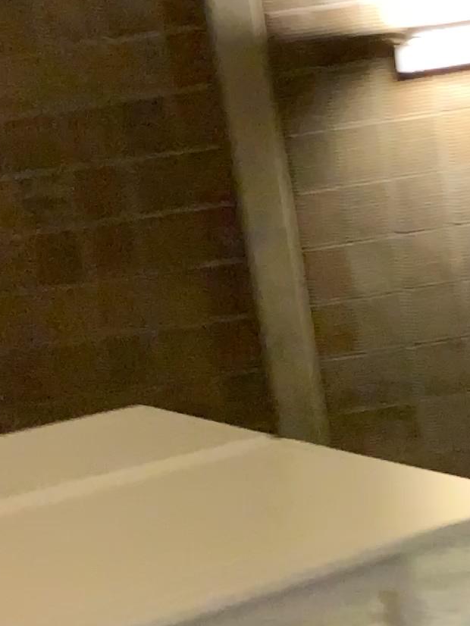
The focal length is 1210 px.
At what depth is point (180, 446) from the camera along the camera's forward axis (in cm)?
167

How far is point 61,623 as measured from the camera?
1.05 meters

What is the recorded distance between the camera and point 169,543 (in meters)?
1.24

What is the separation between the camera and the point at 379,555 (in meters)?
1.12

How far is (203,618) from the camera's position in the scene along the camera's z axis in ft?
3.48

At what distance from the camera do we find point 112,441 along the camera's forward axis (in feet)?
5.89

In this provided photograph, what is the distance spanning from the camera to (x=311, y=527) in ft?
3.93
